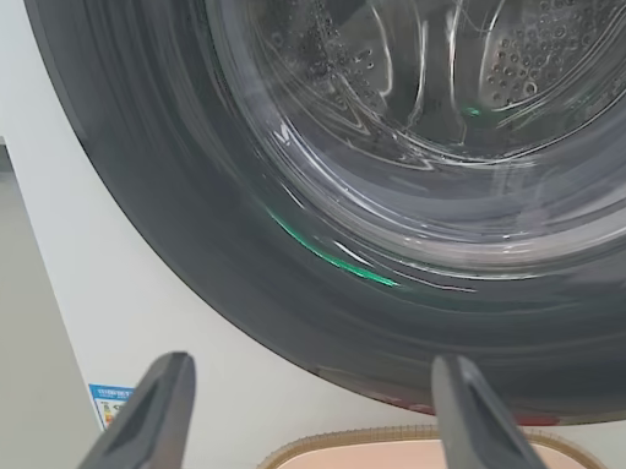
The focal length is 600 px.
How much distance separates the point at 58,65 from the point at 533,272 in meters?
0.30

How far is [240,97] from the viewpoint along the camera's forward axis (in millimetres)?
387

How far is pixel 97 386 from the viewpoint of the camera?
51.3 cm

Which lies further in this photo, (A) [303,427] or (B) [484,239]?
(A) [303,427]

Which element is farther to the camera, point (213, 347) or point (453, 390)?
point (213, 347)

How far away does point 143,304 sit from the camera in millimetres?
460

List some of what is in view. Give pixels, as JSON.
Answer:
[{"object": "door glass", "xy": [522, 27]}]

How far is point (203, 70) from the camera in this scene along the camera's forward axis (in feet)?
1.21

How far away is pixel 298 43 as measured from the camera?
15.46 inches

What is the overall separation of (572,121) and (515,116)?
0.117 ft

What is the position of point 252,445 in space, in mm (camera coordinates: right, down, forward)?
(-55, 195, 531)

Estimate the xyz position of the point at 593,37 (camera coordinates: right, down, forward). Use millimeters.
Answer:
(168, -117, 369)

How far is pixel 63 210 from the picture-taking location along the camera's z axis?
42.5 cm

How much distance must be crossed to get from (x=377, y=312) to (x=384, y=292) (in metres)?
0.01

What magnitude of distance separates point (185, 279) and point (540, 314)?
0.23m

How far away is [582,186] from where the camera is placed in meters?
0.38

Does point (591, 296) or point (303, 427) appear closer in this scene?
point (591, 296)

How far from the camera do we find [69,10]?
0.33 meters
